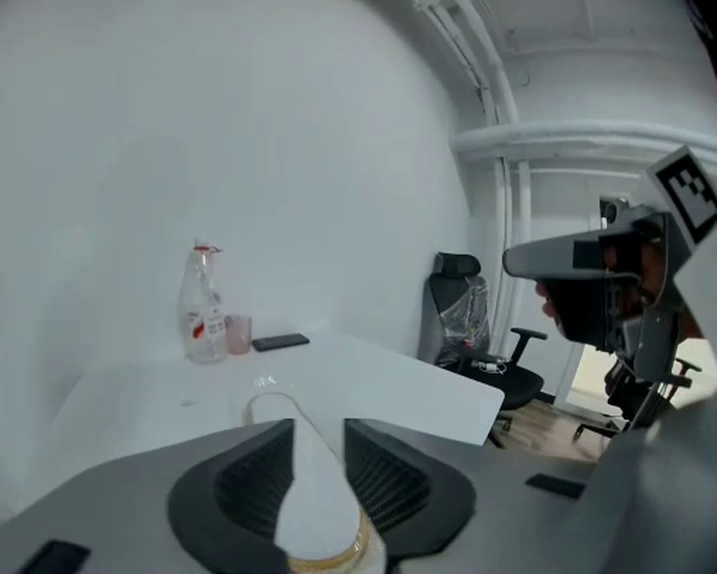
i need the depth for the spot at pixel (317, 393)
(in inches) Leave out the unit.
14.8
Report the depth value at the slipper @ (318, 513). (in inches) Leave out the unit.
5.5
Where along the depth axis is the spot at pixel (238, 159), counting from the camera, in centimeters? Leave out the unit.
50.0
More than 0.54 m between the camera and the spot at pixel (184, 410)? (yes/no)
no
